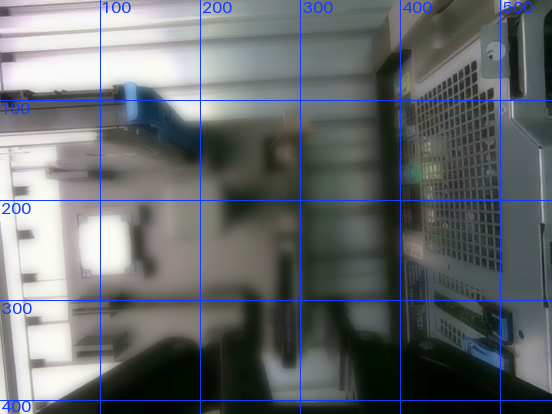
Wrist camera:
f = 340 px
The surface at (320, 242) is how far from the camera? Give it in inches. 12.2 inches
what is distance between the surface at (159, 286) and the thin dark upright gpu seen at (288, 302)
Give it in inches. 5.3 inches
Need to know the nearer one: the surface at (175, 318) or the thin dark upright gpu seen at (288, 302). the thin dark upright gpu seen at (288, 302)
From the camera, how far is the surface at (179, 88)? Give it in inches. 12.0 inches
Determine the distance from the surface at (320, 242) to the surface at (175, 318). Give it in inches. 5.8 inches
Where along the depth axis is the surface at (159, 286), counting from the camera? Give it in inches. 11.9 inches
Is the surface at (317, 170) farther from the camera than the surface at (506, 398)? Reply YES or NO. YES
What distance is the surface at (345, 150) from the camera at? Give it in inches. 12.0 inches
